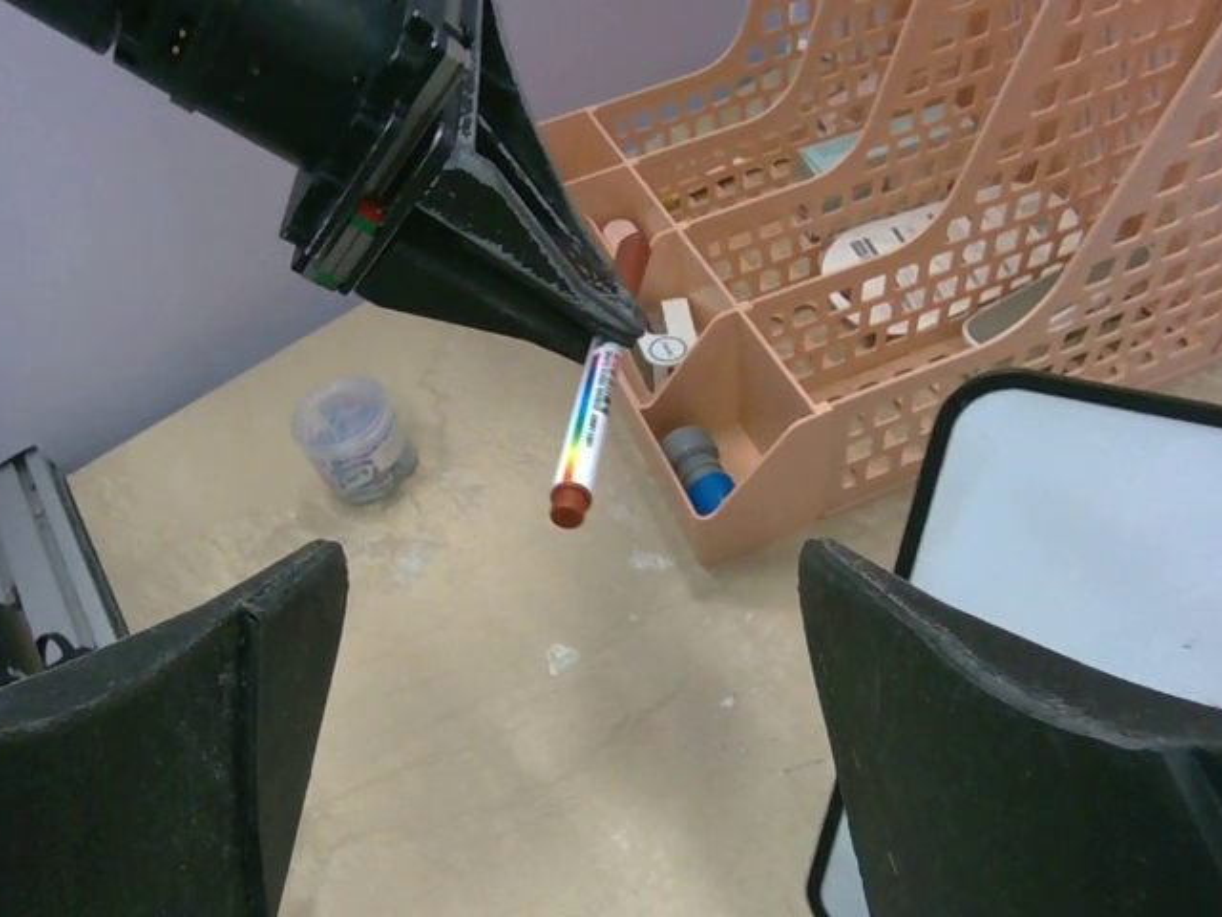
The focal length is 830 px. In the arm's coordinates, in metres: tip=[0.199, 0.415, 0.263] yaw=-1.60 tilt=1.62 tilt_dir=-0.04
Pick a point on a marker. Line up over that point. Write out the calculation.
Marker: pixel (590, 415)
Spot straight below the gripper: (684, 915)
Offset right in the image ≈ -0.002 m
Offset up in the image ≈ 0.072 m
Image right, in the arm's axes = (cos(yaw), sin(yaw)) = (cos(-1.60), sin(-1.60)) = (-0.029, -1.000)
Image up, in the arm's axes = (-sin(yaw), cos(yaw)) = (1.000, -0.029)
Move = offset right · image right + offset up · image up = -0.002 · (-0.029, -1.000) + 0.072 · (1.000, -0.029) = (0.072, 0.000) m
Goal = tip + move = (0.199, 0.415) + (0.072, 0.000) = (0.271, 0.415) m
Length of the move = √(0.072² + 0.000²) = 0.072 m
Already lined up (within 0.02 m)? 0.072 ≥ 0.02, so no
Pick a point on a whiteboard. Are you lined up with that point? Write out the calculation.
Whiteboard: pixel (1140, 526)
Spot straight below the gripper: (684, 915)
Offset right in the image ≈ 0.143 m
Offset up in the image ≈ 0.050 m
Image right, in the arm's axes = (cos(yaw), sin(yaw)) = (cos(-1.60), sin(-1.60)) = (-0.029, -1.000)
Image up, in the arm's axes = (-sin(yaw), cos(yaw)) = (1.000, -0.029)
Move = offset right · image right + offset up · image up = 0.143 · (-0.029, -1.000) + 0.050 · (1.000, -0.029) = (0.046, -0.144) m
Goal = tip + move = (0.199, 0.415) + (0.046, -0.144) = (0.245, 0.271) m
Length of the move = √(0.046² + (-0.144)²) = 0.151 m
Lined up (within 0.02 m)? 0.151 ≥ 0.02, so no
